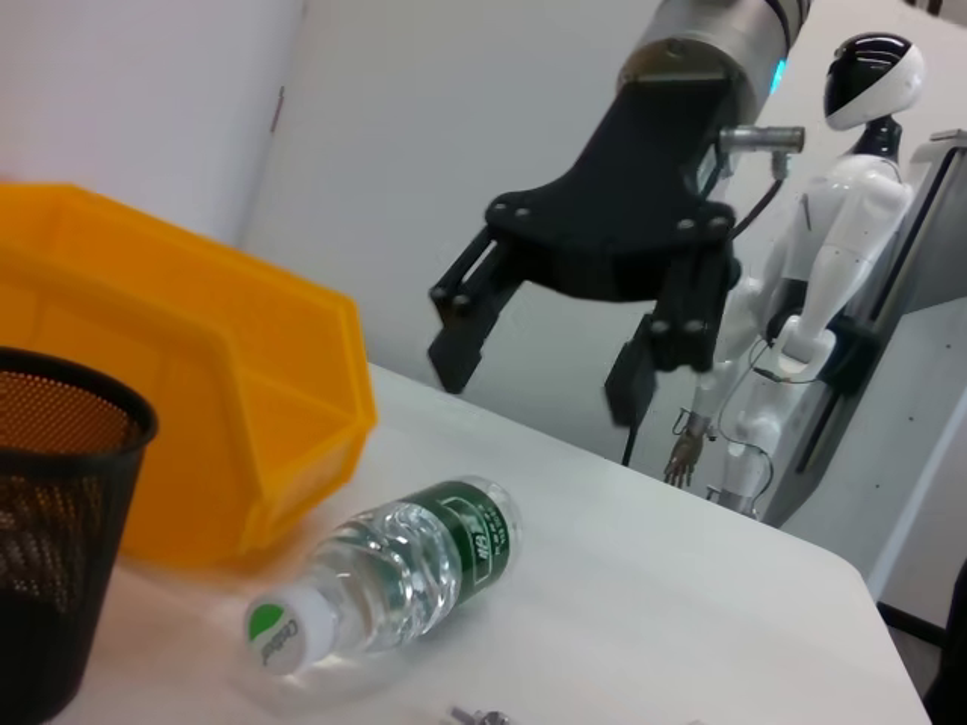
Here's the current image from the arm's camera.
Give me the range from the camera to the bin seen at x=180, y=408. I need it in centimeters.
38.5cm.
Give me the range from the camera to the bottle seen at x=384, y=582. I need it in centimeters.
37.8cm.
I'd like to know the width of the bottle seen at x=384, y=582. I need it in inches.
It measures about 2.3in.
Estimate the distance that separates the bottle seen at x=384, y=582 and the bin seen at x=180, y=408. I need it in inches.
It's about 4.4in.
